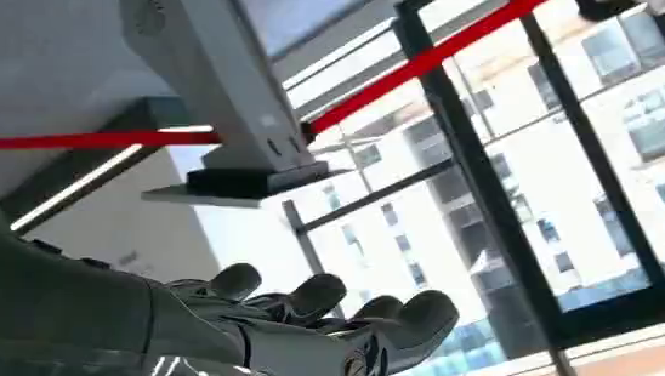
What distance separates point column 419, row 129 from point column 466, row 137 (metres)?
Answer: 0.36 m.
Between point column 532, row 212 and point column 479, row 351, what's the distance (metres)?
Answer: 0.94 m.
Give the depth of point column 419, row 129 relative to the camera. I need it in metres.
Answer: 3.48 m.
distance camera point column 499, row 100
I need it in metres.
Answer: 3.19 m.
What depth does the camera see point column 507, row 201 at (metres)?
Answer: 3.15 m.
